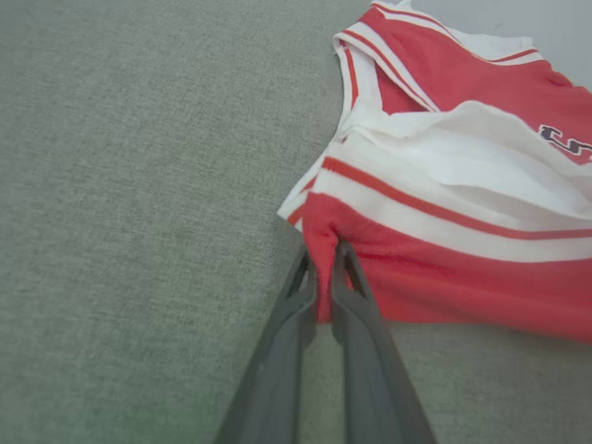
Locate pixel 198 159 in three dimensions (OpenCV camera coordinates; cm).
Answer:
(-4.0, -2.6, 13.8)

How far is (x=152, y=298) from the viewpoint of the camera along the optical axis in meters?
0.11

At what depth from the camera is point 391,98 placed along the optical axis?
195 mm

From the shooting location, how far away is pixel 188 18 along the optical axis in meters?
0.20

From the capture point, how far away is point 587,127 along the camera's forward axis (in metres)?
0.24

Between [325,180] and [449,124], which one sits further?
[449,124]

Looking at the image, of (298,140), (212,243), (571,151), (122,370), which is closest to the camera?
(122,370)

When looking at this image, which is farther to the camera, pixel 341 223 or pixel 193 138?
pixel 193 138

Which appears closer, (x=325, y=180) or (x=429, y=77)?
(x=325, y=180)

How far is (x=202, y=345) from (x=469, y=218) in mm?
107

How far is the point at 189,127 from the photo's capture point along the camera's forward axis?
0.15 metres

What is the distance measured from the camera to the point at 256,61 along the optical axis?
0.18m

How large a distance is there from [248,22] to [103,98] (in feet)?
0.37

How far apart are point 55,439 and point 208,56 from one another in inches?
6.93

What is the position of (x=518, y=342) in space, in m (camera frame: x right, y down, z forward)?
(0.094, 0.051, 0.123)

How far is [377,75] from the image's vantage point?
0.20 metres

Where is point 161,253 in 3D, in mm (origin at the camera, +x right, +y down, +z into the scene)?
(-47, 11, 115)

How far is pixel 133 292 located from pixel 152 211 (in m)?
0.03

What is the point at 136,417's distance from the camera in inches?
3.61

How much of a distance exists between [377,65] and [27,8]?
19.8cm

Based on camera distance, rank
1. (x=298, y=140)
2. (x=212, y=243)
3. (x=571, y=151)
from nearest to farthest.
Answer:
(x=212, y=243) < (x=298, y=140) < (x=571, y=151)

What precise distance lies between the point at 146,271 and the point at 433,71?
0.21 metres

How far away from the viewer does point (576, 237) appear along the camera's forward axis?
0.12 metres
